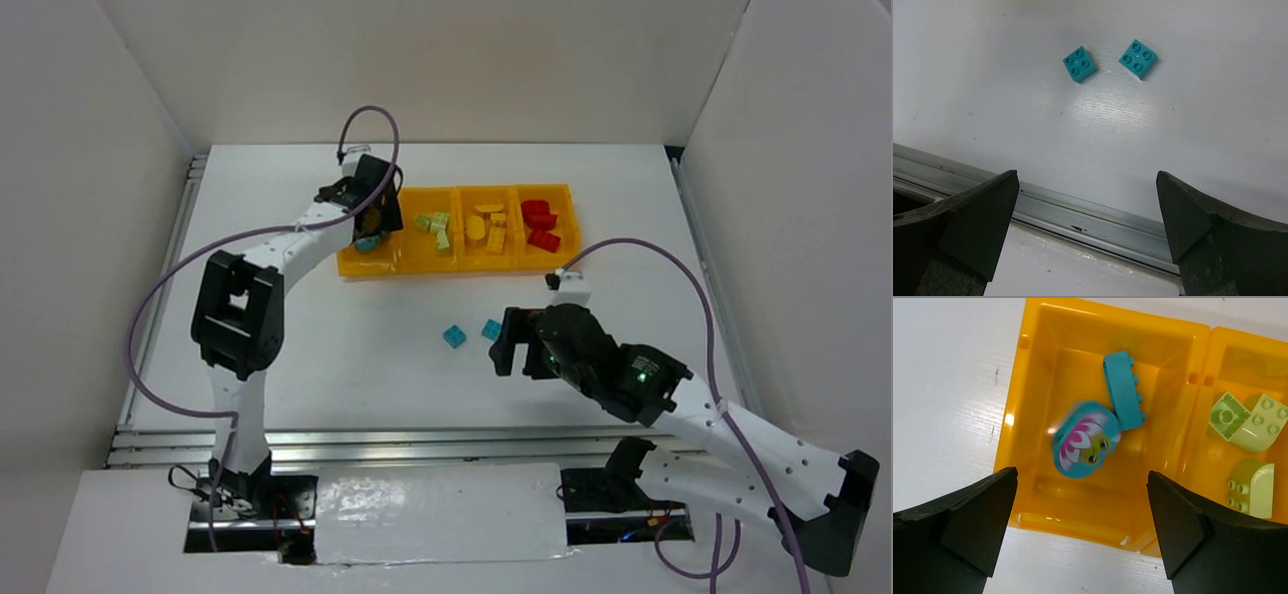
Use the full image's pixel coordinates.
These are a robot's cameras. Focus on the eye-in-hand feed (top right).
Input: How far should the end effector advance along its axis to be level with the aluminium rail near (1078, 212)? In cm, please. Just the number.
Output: 6.5
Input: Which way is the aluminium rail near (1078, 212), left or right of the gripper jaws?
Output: left
